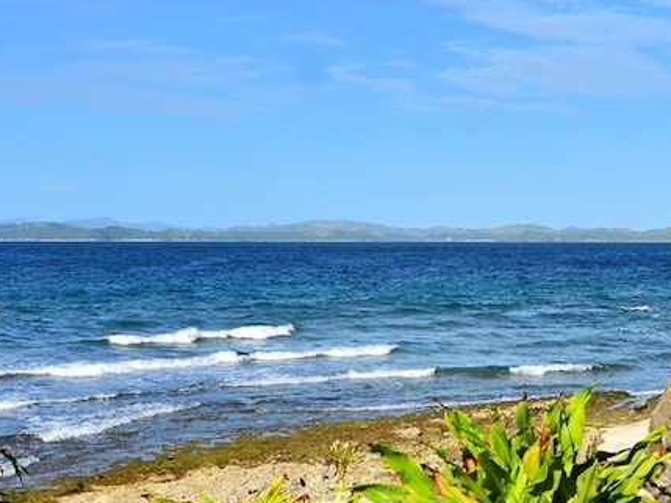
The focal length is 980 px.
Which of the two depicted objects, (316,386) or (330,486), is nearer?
(330,486)

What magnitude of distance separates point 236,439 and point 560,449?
1338cm

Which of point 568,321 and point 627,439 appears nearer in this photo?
point 627,439

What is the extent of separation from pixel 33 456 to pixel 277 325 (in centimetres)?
2467

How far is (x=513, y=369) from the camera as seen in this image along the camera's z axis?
28.8 m

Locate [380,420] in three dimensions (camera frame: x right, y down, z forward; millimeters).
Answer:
(965, 3528, 20327)

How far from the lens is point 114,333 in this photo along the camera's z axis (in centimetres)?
4062

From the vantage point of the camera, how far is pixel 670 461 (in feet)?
33.6

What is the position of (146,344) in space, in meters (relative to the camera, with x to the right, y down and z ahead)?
(-6.66, 3.41, 37.14)

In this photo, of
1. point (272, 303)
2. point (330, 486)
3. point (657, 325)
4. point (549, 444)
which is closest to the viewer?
point (549, 444)

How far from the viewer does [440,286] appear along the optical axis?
68268 mm

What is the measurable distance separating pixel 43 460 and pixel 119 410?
499 centimetres

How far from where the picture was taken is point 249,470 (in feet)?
54.0

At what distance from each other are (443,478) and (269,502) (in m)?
1.29

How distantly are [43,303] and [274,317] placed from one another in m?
15.2

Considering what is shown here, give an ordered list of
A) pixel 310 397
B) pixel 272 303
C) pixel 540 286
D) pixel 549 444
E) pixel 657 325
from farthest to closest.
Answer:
pixel 540 286 → pixel 272 303 → pixel 657 325 → pixel 310 397 → pixel 549 444

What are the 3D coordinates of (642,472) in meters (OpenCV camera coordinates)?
(2.09, 1.53, 6.44)

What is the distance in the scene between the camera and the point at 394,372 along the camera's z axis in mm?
28447

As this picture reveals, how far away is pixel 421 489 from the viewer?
6.30 m

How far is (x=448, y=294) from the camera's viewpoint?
6004 centimetres

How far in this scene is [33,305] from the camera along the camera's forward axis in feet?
179

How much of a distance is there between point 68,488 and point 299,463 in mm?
3577
